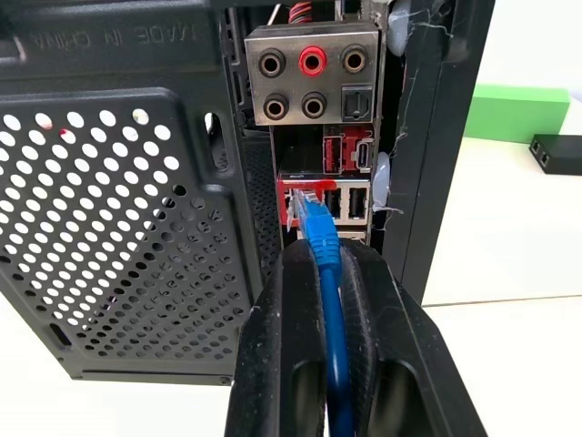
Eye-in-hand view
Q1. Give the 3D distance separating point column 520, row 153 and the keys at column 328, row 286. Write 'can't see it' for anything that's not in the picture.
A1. can't see it

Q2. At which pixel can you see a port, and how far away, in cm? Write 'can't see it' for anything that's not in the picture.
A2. column 293, row 192, 13.0 cm

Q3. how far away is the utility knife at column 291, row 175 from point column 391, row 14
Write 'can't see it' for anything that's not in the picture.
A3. can't see it

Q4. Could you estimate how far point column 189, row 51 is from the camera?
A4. approx. 9.9 cm

